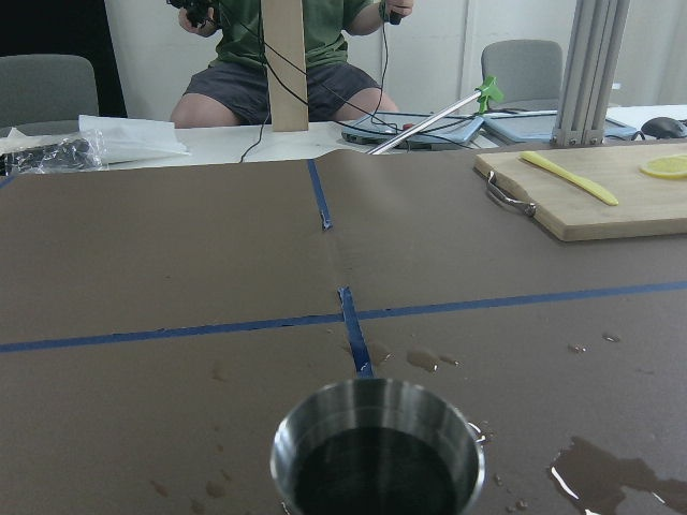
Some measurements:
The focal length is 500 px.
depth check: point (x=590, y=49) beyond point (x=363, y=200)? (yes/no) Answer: yes
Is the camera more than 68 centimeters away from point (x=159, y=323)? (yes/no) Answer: no
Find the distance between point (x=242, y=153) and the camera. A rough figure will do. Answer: 113 centimeters
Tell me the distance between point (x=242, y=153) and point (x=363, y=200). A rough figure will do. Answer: 63 centimeters
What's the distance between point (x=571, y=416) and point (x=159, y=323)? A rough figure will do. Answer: 28 centimeters
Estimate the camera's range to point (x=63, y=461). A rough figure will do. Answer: 26 centimeters
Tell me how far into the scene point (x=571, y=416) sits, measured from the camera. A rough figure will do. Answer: 27 centimeters
